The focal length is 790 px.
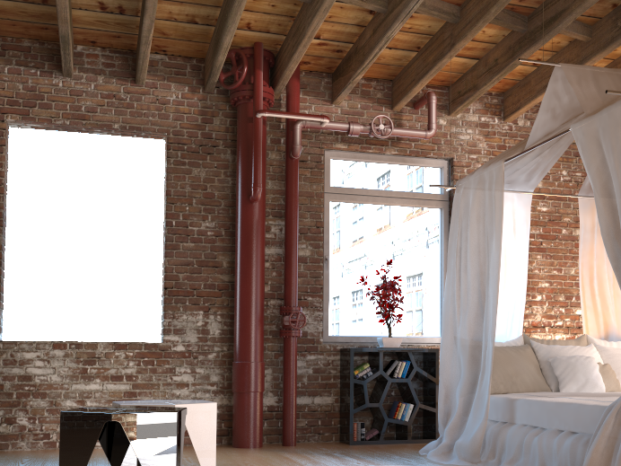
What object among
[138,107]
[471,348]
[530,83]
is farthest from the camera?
[530,83]

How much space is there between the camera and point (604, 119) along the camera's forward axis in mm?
4399

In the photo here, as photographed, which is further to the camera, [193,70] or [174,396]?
[193,70]

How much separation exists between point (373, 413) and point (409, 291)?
1.22 m

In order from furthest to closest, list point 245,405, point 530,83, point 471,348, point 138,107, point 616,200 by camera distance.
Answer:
point 530,83, point 138,107, point 245,405, point 471,348, point 616,200

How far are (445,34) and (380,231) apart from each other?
1896mm

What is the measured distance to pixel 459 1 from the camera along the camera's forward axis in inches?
244

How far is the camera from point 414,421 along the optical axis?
7189mm

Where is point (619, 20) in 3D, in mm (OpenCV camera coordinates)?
(2367, -1623, 6213)

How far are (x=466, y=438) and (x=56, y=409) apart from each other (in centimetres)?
333

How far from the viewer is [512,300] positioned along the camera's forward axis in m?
6.21

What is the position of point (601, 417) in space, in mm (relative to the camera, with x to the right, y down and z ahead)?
(1579, 995, 4155)

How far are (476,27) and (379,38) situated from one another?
0.75 metres

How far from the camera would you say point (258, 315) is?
667 centimetres

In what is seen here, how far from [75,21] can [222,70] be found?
4.03ft

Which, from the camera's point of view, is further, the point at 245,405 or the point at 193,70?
the point at 193,70

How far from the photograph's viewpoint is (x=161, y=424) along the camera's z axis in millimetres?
3553

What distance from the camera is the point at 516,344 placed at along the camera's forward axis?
20.1 feet

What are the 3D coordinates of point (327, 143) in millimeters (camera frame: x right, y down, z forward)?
(150, -814, 7388)

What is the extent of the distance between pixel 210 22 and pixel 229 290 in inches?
86.6

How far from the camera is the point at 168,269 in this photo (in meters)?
6.83

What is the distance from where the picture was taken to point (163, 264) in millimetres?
6918

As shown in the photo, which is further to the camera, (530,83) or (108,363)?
(530,83)
